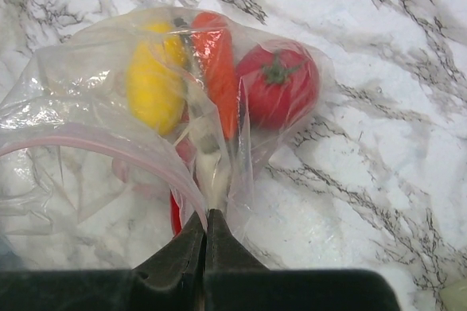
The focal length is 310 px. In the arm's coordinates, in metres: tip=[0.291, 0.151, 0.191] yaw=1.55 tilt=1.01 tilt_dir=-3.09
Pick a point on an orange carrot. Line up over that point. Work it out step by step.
Orange carrot: at (213, 41)
Going straight down, the gripper lands at: (233, 217)
Error right in the picture ≈ -0.011 m
Error up in the picture ≈ 0.150 m
Picture right, in the arm's axes = (cos(yaw), sin(yaw)) = (cos(1.55), sin(1.55)) = (0.021, 1.000)
Picture up, in the arm's axes = (-sin(yaw), cos(yaw)) = (-1.000, 0.021)
Move = error right × picture right + error up × picture up = -0.011 × (0.021, 1.000) + 0.150 × (-1.000, 0.021) = (-0.150, -0.008) m
New position = tip + move = (0.291, 0.151) + (-0.150, -0.008) = (0.141, 0.143) m
Length of the move = √((-0.150)² + (-0.008)²) = 0.150 m
Lined up before the move (within 0.02 m)? 0.150 ≥ 0.02, so no
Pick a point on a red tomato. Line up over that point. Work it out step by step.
Red tomato: at (278, 73)
Going straight down, the gripper lands at: (233, 217)
Error right in the picture ≈ 0.044 m
Error up in the picture ≈ 0.119 m
Picture right, in the arm's axes = (cos(yaw), sin(yaw)) = (cos(1.55), sin(1.55)) = (0.021, 1.000)
Picture up, in the arm's axes = (-sin(yaw), cos(yaw)) = (-1.000, 0.021)
Move = error right × picture right + error up × picture up = 0.044 × (0.021, 1.000) + 0.119 × (-1.000, 0.021) = (-0.118, 0.046) m
New position = tip + move = (0.291, 0.151) + (-0.118, 0.046) = (0.173, 0.197) m
Length of the move = √((-0.118)² + 0.046²) = 0.127 m
Lined up before the move (within 0.02 m)? 0.127 ≥ 0.02, so no
